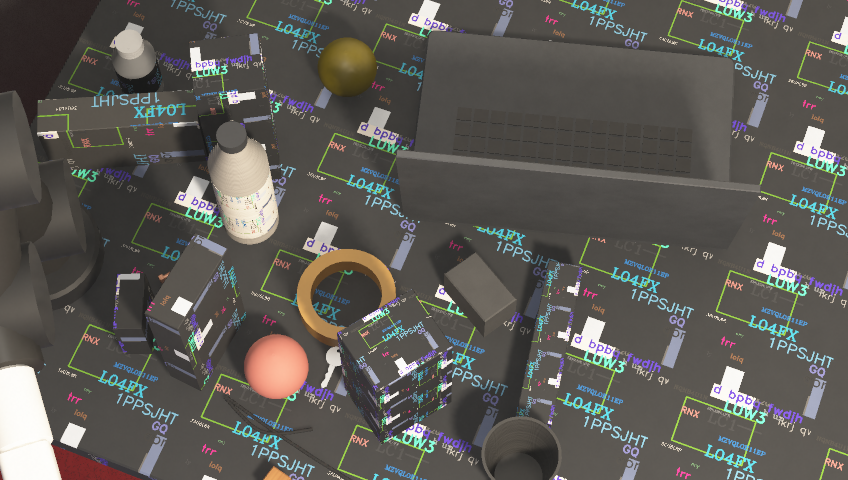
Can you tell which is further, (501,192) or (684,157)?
(684,157)

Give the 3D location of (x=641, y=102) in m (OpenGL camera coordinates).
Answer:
(0.245, 0.155, -1.894)

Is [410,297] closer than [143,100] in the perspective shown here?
Yes

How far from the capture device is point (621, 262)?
182.5 centimetres

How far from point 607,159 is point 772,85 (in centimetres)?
21.9

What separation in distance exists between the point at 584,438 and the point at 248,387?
35.5 cm

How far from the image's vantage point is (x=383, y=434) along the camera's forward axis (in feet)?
5.627

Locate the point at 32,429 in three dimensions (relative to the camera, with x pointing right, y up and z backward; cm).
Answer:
(-35.2, -17.0, -151.3)

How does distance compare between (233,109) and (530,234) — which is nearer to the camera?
(233,109)

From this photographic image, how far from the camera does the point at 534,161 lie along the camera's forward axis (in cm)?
186.2

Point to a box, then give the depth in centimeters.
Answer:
(234, 91), 168.6 centimeters

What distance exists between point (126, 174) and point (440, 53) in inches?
14.97

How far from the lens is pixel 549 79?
6.257 ft

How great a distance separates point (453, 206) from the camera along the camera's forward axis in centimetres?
177.7

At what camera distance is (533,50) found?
1.923m

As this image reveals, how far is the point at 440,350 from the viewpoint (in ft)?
5.286

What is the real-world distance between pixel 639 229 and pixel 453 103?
0.266 m

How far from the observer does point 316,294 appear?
181.1cm
